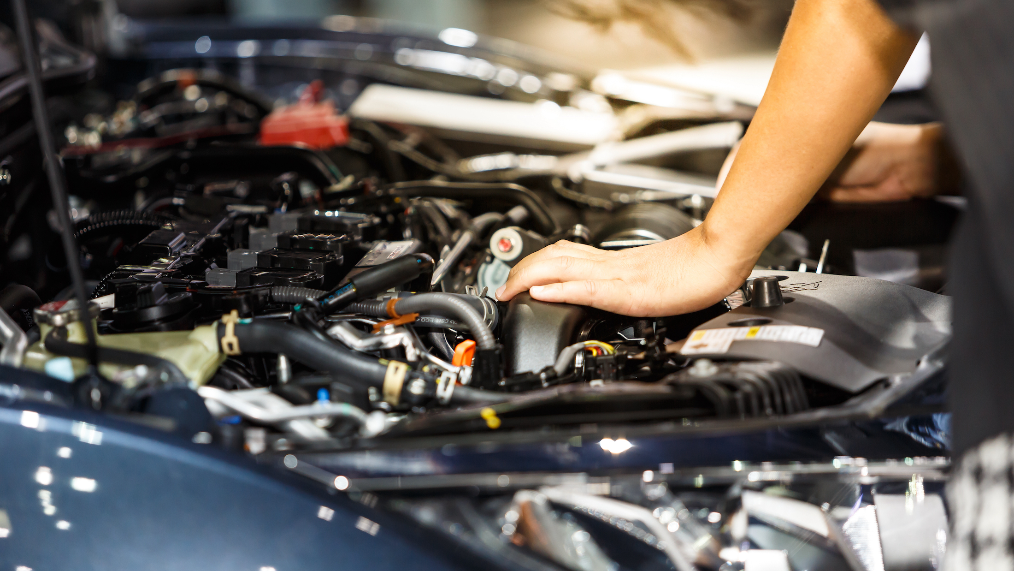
Which object, the black rubber hose seen at x=483, y=193 or the coolant hose seen at x=307, y=350, has more distance to the camera? Answer in a sentence. -> Comparing how far the black rubber hose seen at x=483, y=193 and the coolant hose seen at x=307, y=350 are from the camera, the farther is the black rubber hose.
